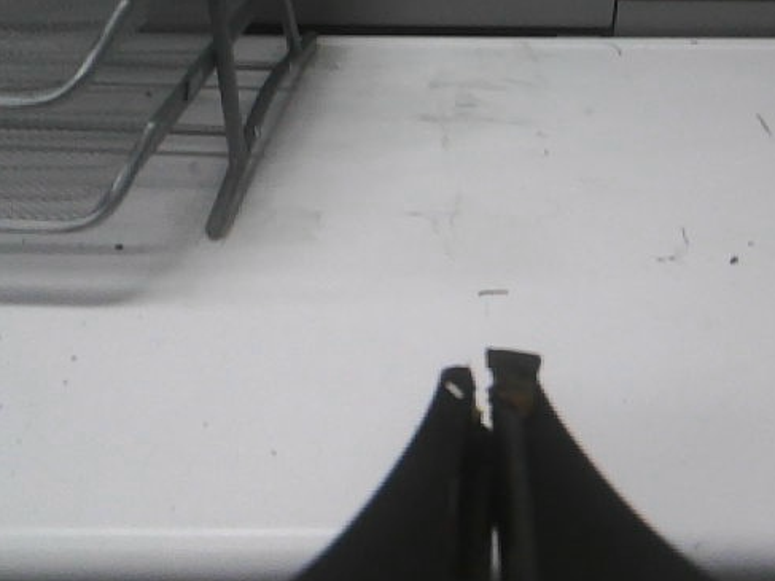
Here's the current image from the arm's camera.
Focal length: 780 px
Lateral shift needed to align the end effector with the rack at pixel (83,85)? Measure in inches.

Left 6.7 in

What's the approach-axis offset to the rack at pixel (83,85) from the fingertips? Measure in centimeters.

23.2 cm

